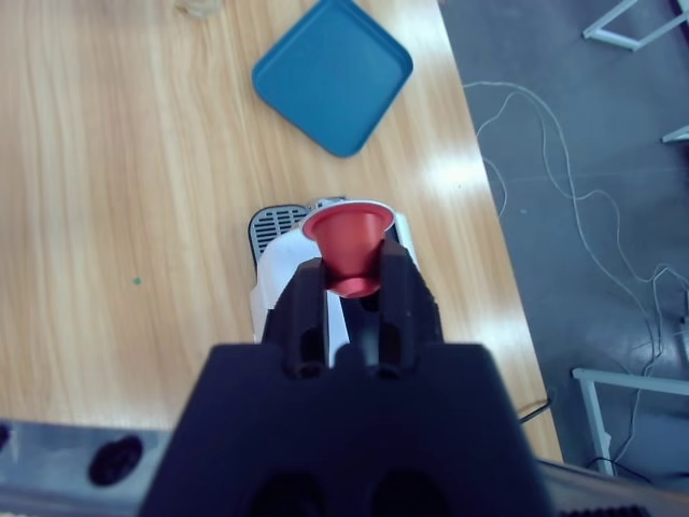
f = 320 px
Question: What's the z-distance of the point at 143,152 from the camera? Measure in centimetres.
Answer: 35.1 cm

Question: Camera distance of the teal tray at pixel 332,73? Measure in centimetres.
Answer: 45.7 cm

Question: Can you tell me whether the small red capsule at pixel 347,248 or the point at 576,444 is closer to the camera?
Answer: the small red capsule at pixel 347,248

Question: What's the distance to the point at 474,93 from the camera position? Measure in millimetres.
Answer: 1666 mm

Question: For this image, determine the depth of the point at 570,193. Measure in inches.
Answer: 71.8 in

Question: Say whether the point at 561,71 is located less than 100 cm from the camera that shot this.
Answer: nope

